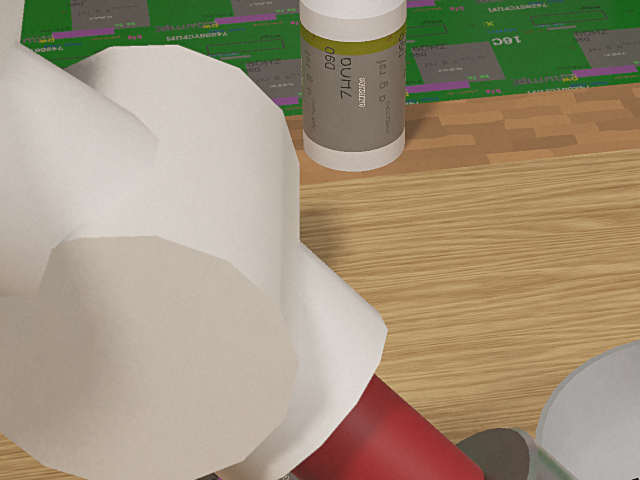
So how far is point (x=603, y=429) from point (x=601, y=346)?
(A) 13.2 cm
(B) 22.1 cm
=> (A)
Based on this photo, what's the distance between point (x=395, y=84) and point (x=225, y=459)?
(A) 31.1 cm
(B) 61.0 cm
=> (B)
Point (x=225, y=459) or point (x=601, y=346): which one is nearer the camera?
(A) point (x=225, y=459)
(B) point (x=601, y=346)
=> (A)
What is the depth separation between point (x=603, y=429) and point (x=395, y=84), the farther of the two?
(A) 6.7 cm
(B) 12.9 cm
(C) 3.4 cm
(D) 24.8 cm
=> (D)
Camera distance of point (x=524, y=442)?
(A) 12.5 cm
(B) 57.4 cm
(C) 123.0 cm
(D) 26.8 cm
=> (B)
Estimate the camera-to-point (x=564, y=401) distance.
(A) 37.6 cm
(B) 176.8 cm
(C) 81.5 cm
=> (C)
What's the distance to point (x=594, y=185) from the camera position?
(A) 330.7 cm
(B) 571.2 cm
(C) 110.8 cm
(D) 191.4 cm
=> (C)
